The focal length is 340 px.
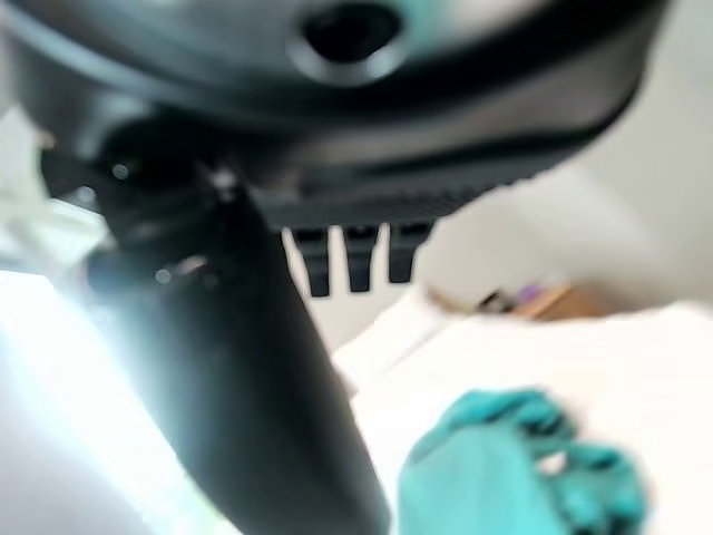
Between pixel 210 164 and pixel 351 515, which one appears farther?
pixel 351 515

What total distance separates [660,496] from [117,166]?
348 millimetres

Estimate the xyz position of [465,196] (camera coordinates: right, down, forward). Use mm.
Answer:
(23, -18, 72)

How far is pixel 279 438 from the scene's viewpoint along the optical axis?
65 mm

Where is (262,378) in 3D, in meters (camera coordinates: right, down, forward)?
(-0.017, 0.018, 0.061)

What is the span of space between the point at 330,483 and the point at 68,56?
8.5 centimetres

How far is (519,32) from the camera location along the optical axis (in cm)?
4.3

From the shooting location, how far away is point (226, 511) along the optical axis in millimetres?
70

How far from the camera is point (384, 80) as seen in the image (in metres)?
0.045

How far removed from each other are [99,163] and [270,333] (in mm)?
37

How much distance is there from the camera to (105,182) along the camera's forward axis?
0.051 m

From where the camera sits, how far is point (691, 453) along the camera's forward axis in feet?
0.797

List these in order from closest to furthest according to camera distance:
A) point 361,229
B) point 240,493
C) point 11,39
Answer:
1. point 11,39
2. point 240,493
3. point 361,229

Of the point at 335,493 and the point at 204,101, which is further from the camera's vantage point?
the point at 335,493

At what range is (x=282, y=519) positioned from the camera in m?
0.074

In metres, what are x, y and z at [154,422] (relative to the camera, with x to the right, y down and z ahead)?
(-0.036, 0.026, 0.060)

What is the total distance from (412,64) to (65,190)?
0.053 m

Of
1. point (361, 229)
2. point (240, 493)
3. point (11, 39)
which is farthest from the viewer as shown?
point (361, 229)

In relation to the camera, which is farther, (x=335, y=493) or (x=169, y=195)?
(x=335, y=493)

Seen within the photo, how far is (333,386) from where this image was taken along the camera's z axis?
7.4 centimetres

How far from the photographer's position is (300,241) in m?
0.136
